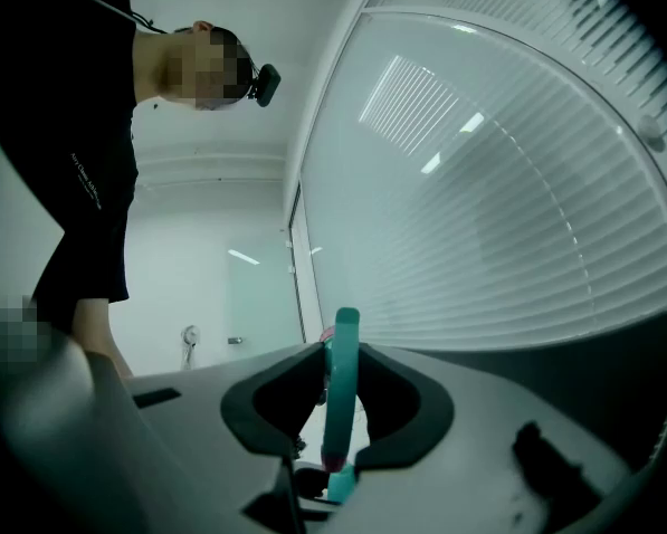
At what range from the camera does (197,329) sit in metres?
1.24

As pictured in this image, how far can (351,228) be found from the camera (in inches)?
26.05

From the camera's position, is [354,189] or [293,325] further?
[293,325]

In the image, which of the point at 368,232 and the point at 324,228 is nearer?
the point at 368,232

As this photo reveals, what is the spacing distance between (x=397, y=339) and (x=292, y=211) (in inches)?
68.24

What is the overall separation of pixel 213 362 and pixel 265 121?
2.72 meters

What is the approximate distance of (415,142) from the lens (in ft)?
1.08

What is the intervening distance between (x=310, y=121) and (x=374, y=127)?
0.87 meters

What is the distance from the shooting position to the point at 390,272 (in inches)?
18.50

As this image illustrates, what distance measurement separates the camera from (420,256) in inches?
14.46

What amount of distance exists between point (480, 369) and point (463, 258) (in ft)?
0.65

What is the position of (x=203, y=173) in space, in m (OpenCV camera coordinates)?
(-1.764, -1.241, 1.768)

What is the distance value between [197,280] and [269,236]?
0.98 m

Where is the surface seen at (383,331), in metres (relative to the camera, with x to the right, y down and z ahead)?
(0.159, 0.206, 0.506)

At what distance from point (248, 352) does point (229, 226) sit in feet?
4.77

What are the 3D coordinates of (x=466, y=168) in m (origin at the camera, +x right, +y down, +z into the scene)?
(0.248, -0.184, 0.233)

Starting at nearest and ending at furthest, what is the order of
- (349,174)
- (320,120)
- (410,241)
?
1. (410,241)
2. (349,174)
3. (320,120)

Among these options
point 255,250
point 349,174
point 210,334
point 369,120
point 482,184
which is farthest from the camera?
point 255,250

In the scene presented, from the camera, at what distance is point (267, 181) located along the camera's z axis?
2.16 m

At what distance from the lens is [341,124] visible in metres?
0.67

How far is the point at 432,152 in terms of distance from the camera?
292 millimetres

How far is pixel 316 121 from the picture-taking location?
39.49 inches
